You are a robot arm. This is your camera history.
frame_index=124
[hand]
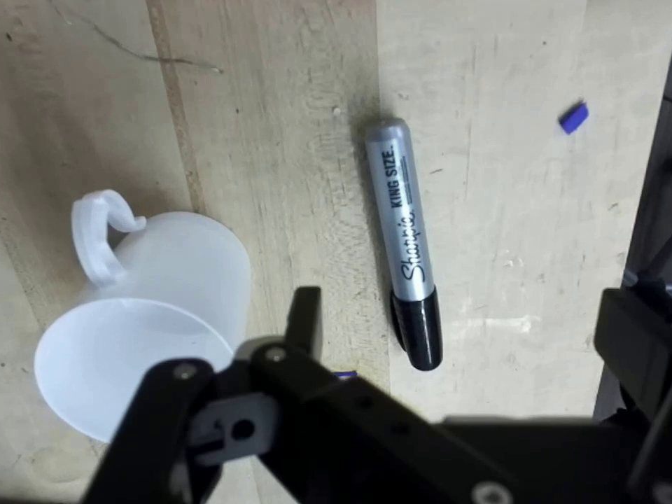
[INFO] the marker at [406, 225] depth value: 240 mm
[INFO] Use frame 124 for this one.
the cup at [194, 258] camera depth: 216 mm
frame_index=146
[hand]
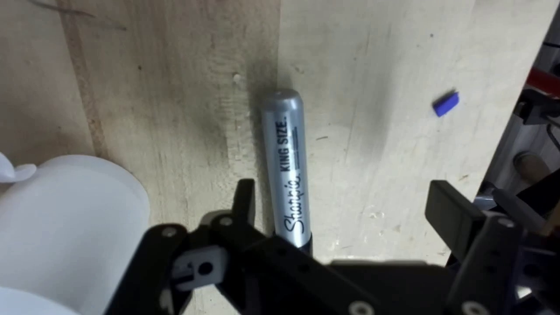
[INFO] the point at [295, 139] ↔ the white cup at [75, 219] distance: 99 mm
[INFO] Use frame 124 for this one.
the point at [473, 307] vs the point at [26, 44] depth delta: 71 mm
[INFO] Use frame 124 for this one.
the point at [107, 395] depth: 204 mm
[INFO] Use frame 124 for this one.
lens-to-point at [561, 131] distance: 243 mm
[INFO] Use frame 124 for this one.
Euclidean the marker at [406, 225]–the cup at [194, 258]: 96 mm
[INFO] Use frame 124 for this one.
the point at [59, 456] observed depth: 327 mm
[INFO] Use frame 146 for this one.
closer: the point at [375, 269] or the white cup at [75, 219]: The point at [375, 269]
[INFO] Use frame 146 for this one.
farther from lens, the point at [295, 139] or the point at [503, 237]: The point at [295, 139]
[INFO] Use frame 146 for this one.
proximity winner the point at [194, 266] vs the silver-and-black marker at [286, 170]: The point at [194, 266]
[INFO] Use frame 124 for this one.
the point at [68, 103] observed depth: 229 mm
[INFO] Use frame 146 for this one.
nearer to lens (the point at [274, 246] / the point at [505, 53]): The point at [274, 246]
